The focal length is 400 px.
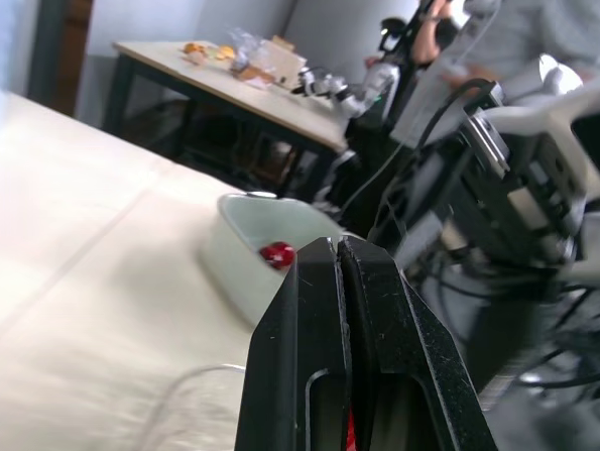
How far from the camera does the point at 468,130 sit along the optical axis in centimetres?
15.6

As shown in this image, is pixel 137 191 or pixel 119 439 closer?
pixel 119 439

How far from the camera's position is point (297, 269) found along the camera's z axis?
0.074 m

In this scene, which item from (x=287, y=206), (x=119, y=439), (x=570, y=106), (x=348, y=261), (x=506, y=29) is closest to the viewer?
(x=348, y=261)

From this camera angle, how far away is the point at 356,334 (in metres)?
0.065

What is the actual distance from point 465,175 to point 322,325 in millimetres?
120

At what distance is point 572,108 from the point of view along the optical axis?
0.152 metres

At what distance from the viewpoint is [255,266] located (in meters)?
0.351

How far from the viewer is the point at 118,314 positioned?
32.4cm

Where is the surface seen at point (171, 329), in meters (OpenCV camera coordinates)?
(-0.107, 0.087, 0.334)

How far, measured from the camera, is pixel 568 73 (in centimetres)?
20.5

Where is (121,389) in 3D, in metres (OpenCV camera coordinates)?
(-0.120, 0.110, 0.266)

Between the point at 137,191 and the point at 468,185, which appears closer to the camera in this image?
the point at 468,185

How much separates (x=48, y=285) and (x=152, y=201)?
0.196m

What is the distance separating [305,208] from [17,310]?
0.303m

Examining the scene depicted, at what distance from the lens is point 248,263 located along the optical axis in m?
0.356

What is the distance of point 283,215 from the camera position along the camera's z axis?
48.9cm

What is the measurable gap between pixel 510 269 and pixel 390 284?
5.02 inches

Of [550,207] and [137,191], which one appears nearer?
[550,207]

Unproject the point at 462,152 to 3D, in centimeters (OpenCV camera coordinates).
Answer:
(6.4, -2.9, 15.7)

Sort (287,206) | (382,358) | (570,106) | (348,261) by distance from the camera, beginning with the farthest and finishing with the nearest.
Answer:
1. (287,206)
2. (570,106)
3. (348,261)
4. (382,358)

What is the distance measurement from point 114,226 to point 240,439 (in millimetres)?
413
